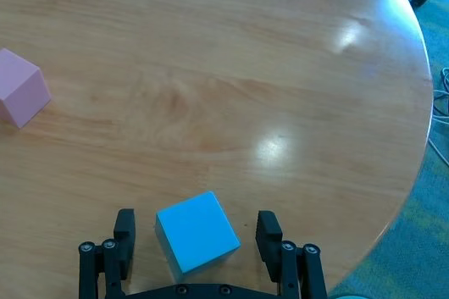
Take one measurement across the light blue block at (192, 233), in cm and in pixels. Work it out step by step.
Actual size ≈ 3.0 cm
Opposite edges: (177, 204), (209, 263)
Apparent size = √((209 - 177)² + (263 - 204)²) = 67 px
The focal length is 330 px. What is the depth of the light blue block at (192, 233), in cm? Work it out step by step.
Depth = focal length · actual size / apparent size = 330 · 3.0 / 67 = 14.8 cm
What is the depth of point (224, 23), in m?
0.28
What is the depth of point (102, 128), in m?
0.21
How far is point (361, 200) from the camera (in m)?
0.20
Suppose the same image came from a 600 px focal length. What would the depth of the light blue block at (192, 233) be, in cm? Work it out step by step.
Depth = focal length · actual size / apparent size = 600 · 3.0 / 67 = 26.9 cm
